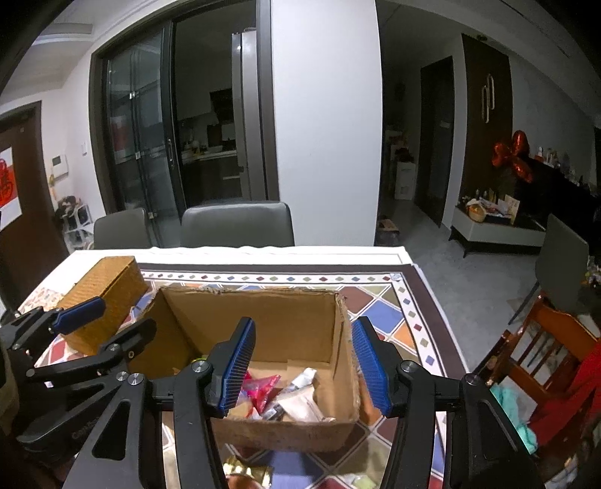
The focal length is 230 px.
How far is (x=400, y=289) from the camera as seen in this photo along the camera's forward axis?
469 mm

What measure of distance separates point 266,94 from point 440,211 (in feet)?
7.61

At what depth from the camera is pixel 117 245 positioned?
29.44 inches

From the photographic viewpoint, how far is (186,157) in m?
3.04

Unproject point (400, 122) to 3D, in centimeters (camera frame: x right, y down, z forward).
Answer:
(157.0, -221.3, 303.9)

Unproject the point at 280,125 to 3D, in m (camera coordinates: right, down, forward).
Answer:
(-0.125, -0.720, 1.101)

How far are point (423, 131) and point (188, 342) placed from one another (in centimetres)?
341.5

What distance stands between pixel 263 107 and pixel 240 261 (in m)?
0.94

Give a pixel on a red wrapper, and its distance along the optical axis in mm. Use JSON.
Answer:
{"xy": [263, 389], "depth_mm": 253}

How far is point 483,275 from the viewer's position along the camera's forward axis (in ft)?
5.25

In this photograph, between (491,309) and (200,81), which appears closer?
(491,309)

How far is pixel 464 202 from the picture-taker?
1.81m

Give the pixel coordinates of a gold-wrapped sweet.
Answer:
(246, 472)

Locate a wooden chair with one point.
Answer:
[541, 350]

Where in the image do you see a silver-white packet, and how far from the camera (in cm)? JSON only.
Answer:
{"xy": [301, 399], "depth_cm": 24.3}

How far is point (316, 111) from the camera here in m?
1.05

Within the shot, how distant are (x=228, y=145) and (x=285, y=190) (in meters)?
2.54

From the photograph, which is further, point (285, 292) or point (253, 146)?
point (253, 146)

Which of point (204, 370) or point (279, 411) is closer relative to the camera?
point (204, 370)

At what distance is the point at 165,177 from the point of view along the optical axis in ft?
4.57

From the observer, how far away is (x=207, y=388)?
0.220 feet
